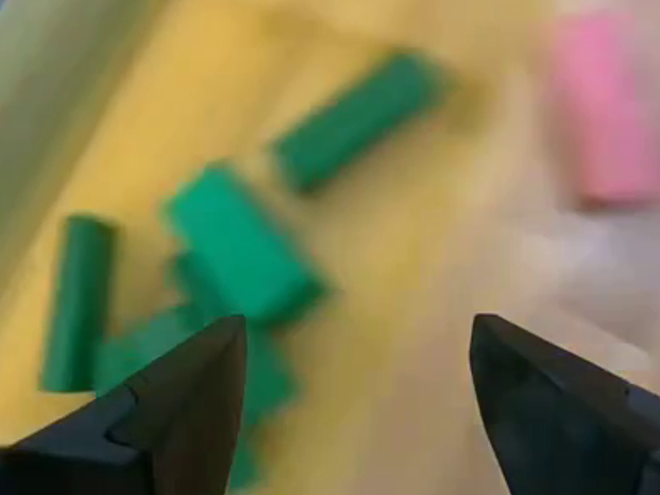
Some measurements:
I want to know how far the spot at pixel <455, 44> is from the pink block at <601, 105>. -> 6.7cm
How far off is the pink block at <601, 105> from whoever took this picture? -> 20.4cm
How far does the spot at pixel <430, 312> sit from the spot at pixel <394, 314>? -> 1.4cm
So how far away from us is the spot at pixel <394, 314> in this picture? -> 22.1cm
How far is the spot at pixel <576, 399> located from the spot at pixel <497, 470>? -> 14.9cm
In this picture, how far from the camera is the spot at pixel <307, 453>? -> 21.8cm
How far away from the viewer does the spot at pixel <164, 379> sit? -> 7.5cm
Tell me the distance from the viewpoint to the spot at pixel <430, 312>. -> 21.9cm
